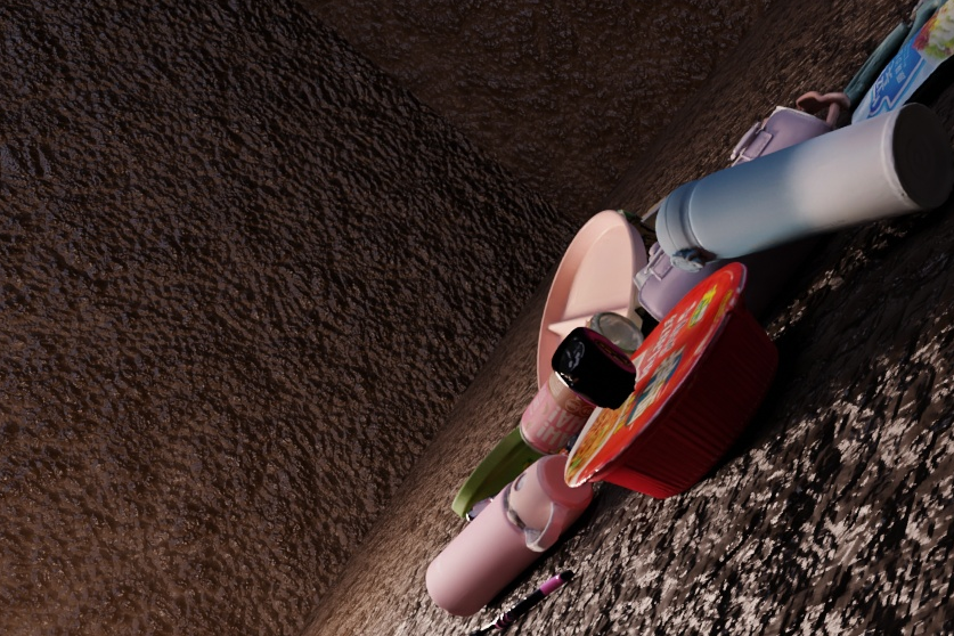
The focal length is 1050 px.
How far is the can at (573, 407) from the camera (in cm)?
95.1
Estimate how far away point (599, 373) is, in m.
0.697
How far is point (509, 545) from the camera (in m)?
0.889
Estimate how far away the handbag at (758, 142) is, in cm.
85.5
